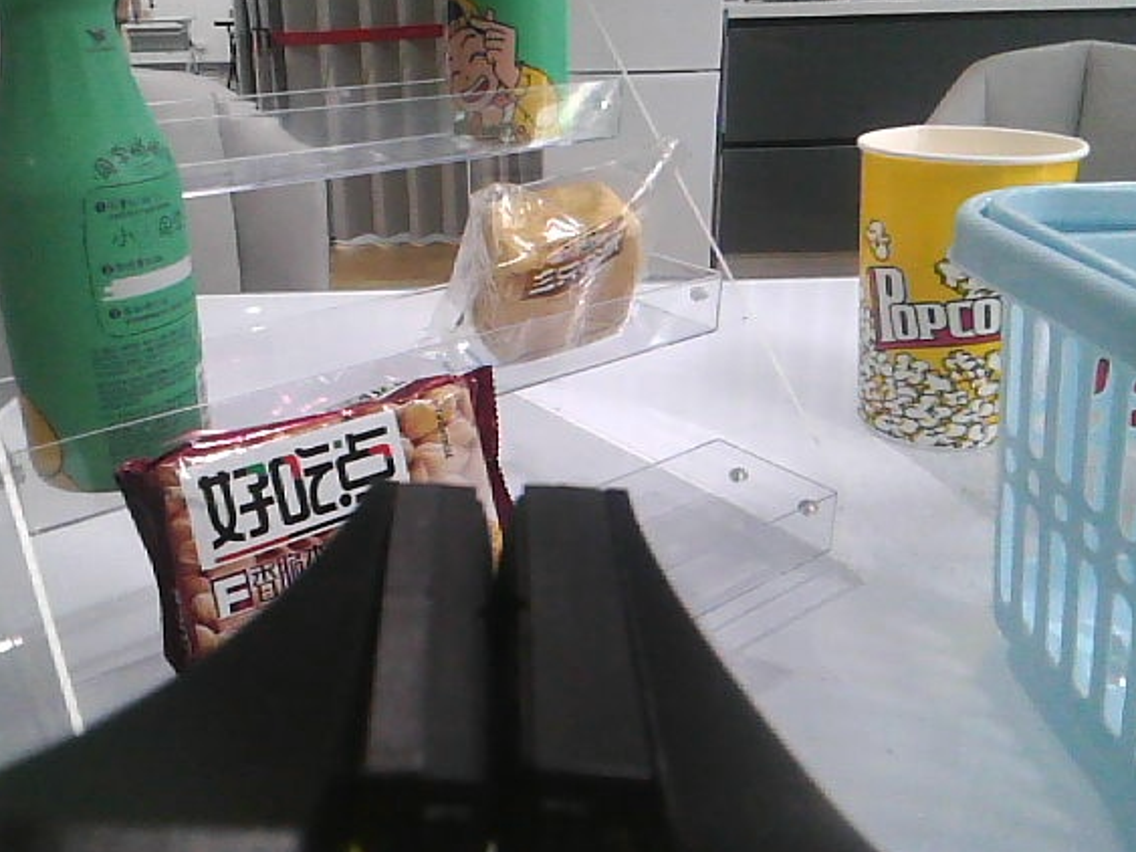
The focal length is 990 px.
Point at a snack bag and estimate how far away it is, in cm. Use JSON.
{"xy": [549, 263], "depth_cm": 41.9}
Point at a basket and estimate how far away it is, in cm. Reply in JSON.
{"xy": [1060, 249], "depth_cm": 31.5}
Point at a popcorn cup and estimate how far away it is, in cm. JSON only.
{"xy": [931, 324], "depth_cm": 56.3}
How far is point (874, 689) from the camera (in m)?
0.395
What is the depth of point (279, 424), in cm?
34.6
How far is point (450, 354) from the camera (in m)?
0.413
